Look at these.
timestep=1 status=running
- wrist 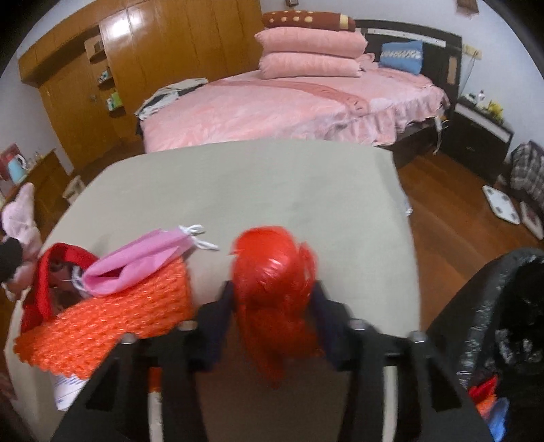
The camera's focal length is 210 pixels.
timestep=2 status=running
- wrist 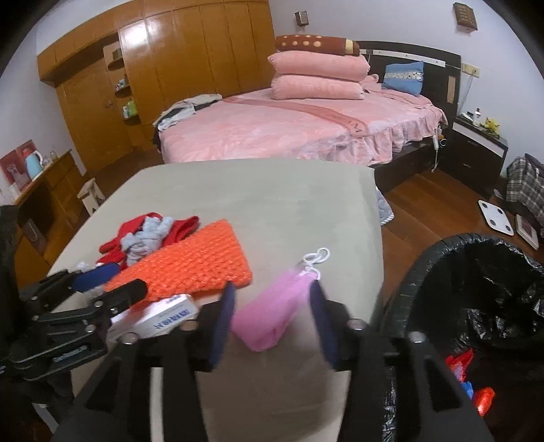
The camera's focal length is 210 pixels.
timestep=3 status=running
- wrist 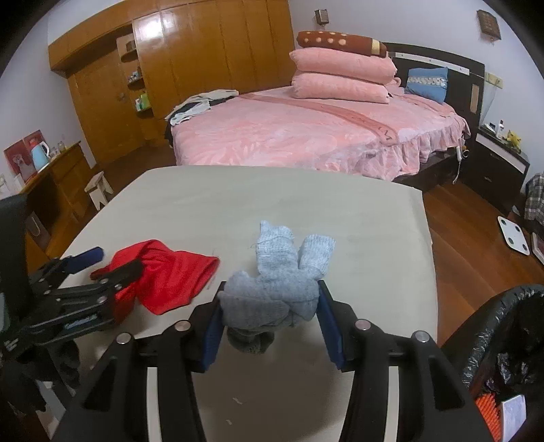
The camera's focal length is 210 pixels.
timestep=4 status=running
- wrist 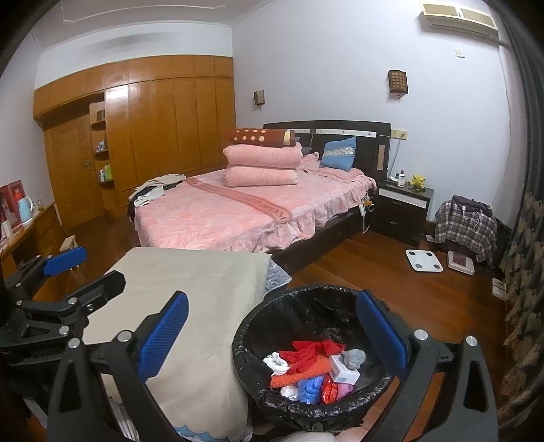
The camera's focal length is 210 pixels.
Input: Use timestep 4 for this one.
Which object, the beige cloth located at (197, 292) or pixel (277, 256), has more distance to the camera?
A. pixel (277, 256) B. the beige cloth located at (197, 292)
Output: A.
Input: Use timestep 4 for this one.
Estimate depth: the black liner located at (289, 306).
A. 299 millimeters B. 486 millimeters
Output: B.
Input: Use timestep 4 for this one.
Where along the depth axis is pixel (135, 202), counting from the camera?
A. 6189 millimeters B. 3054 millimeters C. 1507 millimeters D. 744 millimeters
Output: C.
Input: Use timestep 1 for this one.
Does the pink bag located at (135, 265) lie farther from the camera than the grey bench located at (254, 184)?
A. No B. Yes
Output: A.
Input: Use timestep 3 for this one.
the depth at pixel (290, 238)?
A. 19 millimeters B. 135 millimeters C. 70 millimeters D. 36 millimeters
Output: B.
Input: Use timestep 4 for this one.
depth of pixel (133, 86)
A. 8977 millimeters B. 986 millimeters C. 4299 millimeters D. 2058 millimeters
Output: D.
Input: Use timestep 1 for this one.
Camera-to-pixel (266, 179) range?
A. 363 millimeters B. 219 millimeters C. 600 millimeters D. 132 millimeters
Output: B.
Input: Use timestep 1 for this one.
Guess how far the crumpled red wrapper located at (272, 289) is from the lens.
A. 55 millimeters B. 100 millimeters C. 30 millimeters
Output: B.
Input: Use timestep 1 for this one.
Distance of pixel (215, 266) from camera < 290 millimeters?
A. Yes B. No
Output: A.
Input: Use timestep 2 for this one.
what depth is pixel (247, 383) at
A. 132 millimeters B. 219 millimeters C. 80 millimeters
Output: A.
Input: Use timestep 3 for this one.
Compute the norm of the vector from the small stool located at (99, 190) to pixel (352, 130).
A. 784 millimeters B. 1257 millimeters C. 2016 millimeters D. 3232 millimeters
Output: C.
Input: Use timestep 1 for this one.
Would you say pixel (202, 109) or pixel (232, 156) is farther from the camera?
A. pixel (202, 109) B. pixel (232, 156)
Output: A.
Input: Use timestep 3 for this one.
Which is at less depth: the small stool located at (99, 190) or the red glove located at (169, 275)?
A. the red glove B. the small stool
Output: A.
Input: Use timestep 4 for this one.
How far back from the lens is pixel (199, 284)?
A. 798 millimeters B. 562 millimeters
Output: B.
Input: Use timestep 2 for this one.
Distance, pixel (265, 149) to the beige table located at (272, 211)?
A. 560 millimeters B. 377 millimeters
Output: B.
